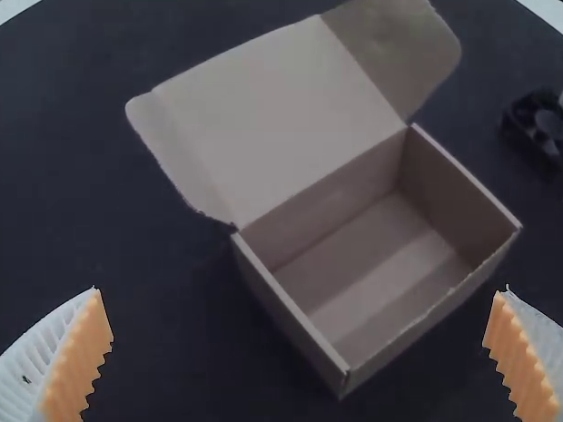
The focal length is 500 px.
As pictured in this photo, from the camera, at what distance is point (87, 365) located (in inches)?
4.63

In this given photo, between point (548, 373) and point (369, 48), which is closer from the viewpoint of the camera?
point (548, 373)

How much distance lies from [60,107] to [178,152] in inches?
13.37

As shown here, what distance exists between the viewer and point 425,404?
1.159 feet

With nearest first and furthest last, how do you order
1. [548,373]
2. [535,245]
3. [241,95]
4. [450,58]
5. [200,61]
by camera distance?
[548,373]
[450,58]
[241,95]
[535,245]
[200,61]

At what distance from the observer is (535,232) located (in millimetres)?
431

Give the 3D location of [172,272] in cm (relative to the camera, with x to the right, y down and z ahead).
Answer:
(-9.6, 5.4, 43.0)

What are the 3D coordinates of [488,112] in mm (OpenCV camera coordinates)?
(234, -114, 519)

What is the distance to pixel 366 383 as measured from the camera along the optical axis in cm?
36.7

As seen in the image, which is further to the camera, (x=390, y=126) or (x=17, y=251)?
(x=17, y=251)

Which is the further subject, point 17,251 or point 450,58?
point 17,251

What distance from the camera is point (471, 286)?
1.187 ft

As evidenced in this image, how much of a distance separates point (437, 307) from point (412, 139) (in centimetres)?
15.0

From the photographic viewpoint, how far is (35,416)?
84mm

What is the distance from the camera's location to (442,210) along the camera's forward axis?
1.349 ft

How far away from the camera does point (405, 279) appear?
0.41 meters

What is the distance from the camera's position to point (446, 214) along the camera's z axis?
411 millimetres

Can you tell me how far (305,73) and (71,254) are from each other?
0.905 ft

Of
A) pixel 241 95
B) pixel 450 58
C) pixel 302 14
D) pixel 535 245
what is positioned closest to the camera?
pixel 450 58

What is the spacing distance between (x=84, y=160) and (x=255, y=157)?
0.816ft

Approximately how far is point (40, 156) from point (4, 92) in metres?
0.19

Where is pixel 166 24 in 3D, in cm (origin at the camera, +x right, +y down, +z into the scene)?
(-16.4, -26.4, 64.4)

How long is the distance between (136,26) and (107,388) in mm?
501
